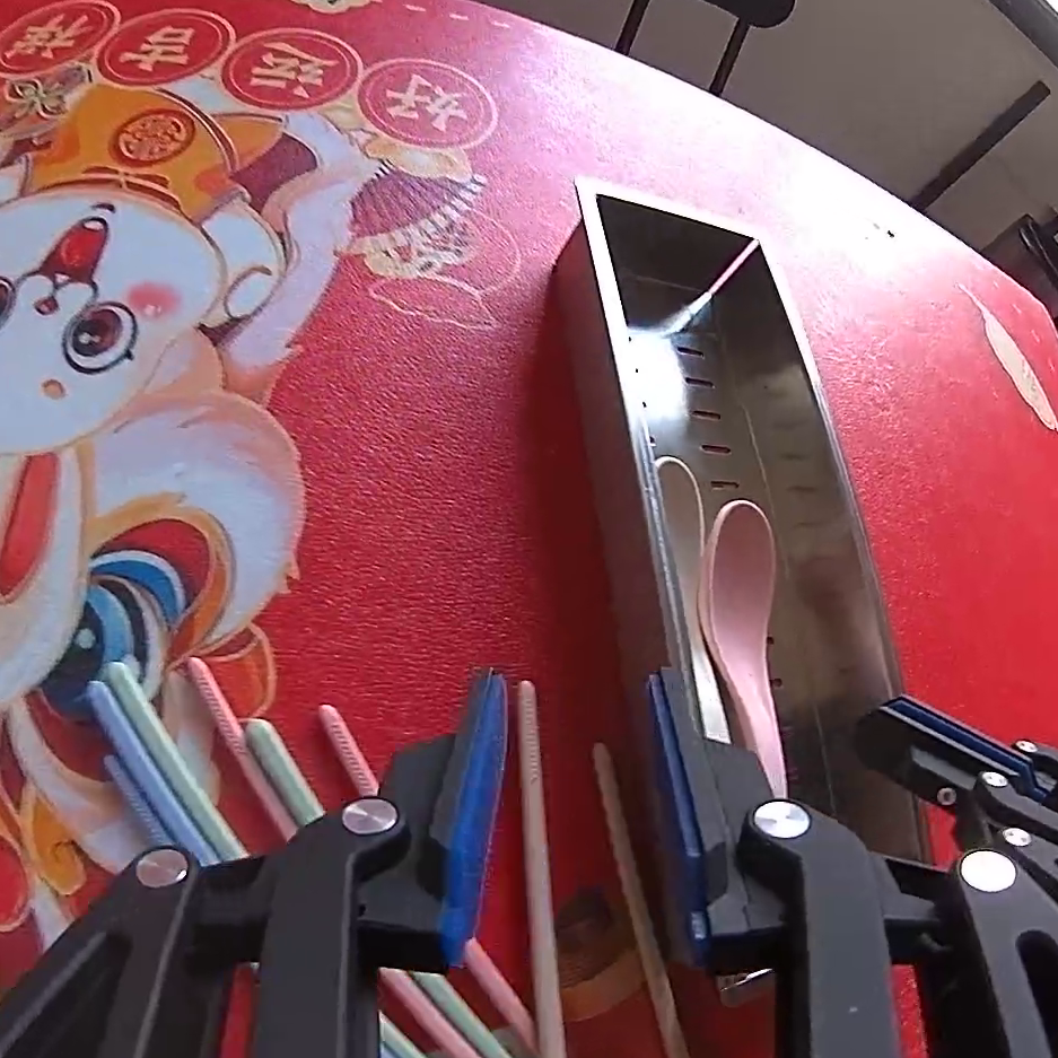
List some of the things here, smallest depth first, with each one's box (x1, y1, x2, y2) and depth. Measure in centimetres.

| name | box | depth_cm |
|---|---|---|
| blue chopstick | [87, 681, 218, 865] | 14.5 |
| pink spoon | [699, 500, 787, 797] | 23.3 |
| beige spoon | [655, 456, 731, 743] | 24.1 |
| metal cutlery tray | [556, 181, 925, 856] | 29.8 |

